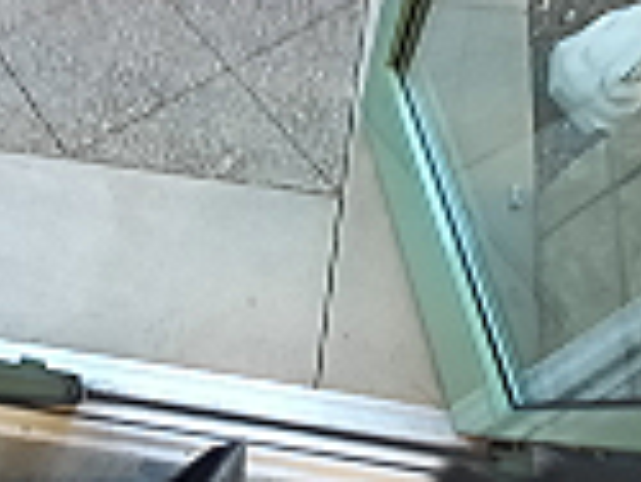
Q: Work out how far the surface at (279, 361) is from the camera's viewpoint.
A: Around 1.064 metres.
Q: Need the camera-distance difference: the surface at (105, 223) minus the surface at (402, 74).
A: Around 0.222 metres.
Q: Estimate the camera's range to the surface at (284, 305).
A: Around 1.105 metres.
Q: For this image, determine the depth of the surface at (166, 274).
A: Around 1.125 metres.
Q: In this picture, how far from the camera is the surface at (243, 253)?
A: Around 1.144 metres.
Q: Find the real distance, not the image one, between the surface at (284, 305) and the surface at (105, 223).
A: Around 0.496 metres.
Q: distance from camera to the surface at (223, 366)?
A: Around 1.058 metres.
